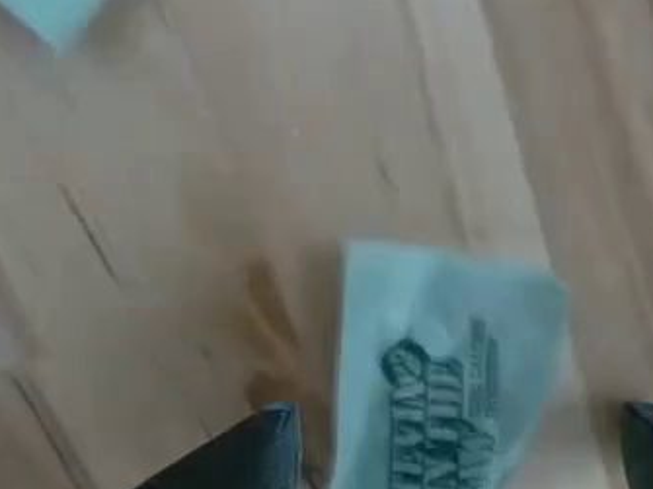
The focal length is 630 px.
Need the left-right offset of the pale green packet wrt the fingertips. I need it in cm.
left: 0.6 cm
